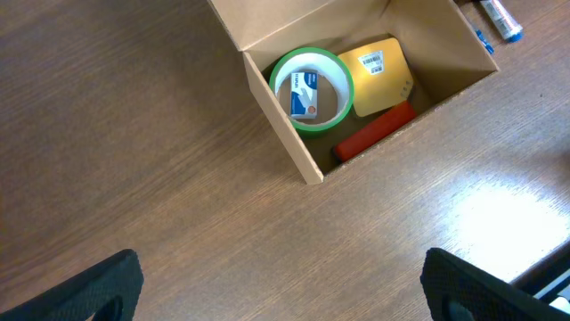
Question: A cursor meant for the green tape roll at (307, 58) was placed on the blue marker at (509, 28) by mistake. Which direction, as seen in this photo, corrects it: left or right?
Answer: Left

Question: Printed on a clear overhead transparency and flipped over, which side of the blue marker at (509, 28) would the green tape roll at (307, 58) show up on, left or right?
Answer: Right

